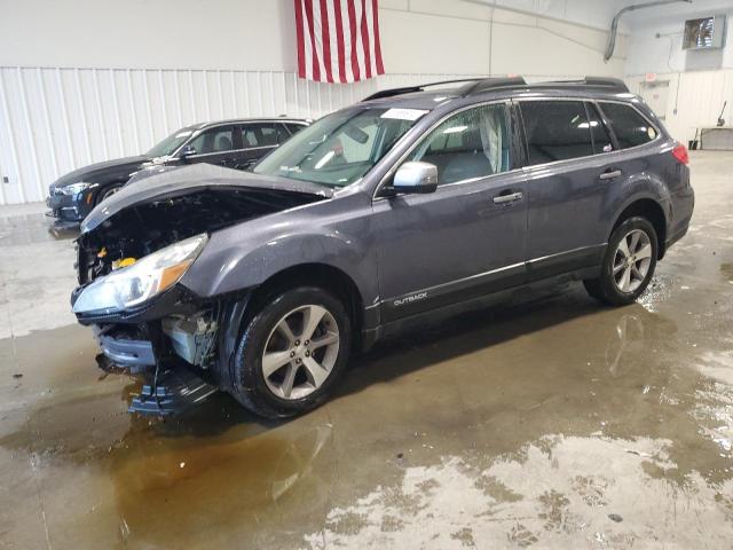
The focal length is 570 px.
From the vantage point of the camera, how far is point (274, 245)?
2770mm

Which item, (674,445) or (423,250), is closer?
(674,445)

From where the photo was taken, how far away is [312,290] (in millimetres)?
2938

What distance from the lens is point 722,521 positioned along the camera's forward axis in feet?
7.21

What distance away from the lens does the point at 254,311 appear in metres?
2.80

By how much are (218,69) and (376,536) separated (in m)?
12.0

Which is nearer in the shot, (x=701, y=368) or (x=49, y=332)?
(x=701, y=368)

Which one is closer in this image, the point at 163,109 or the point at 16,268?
the point at 16,268

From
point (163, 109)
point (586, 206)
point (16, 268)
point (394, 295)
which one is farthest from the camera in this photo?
point (163, 109)

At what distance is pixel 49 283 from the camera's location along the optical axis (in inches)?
224

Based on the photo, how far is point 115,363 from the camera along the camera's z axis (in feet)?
9.52

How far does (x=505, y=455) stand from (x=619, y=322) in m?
2.06

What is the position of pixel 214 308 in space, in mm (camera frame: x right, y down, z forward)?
(-735, 164, 2746)

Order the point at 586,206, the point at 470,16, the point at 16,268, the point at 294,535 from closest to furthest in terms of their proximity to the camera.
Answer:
the point at 294,535 → the point at 586,206 → the point at 16,268 → the point at 470,16

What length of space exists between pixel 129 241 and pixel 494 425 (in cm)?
214

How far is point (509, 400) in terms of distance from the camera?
10.4 ft

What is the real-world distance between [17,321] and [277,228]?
3131mm

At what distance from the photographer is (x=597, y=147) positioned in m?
4.09

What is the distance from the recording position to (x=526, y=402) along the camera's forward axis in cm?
314

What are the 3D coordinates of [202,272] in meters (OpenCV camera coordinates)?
(-0.75, -0.01, 2.60)

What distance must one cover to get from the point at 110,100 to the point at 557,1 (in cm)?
1523

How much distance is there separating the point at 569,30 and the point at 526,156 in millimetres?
19413

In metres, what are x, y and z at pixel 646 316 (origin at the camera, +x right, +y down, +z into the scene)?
(2.14, 0.32, 4.34)
